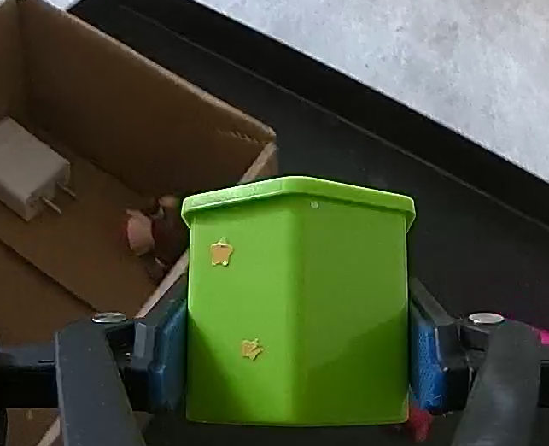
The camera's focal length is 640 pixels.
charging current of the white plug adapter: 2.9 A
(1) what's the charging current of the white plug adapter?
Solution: 2.9 A
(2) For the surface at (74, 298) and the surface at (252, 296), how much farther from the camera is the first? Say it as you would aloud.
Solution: eighteen centimetres
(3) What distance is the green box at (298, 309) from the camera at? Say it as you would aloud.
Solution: ten centimetres
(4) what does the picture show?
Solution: a gripper holding a green plastic container next to an open cardboard box with a few things in it.
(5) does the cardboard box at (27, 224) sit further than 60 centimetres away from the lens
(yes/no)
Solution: no
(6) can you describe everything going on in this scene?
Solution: a gripper with blue pads is holding a bright green plastic container with two small star stickers on it. to the left there's an open cardboard box with a white plug adapter and a small figurine-like thing inside. it's all over a black surface, with a pale grey area at the top right.
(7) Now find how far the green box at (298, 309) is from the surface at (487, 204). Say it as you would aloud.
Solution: twenty-nine centimetres
